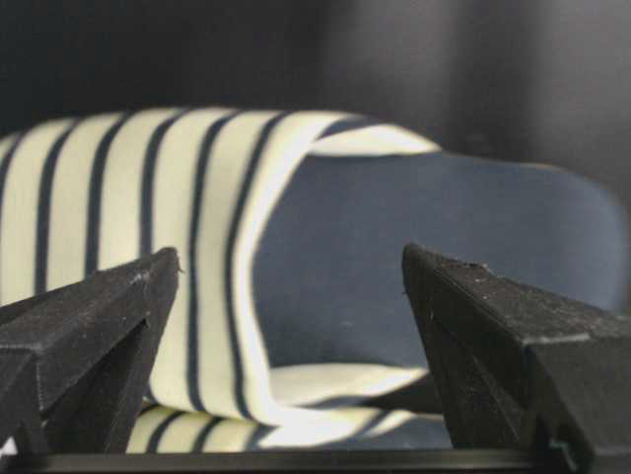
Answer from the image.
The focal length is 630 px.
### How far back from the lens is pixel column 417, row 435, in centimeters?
22.6

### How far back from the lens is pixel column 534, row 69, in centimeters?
23.4

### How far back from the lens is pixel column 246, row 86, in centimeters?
23.8

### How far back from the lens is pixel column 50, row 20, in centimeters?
23.8

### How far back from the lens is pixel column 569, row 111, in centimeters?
23.7

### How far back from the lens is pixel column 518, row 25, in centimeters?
23.2

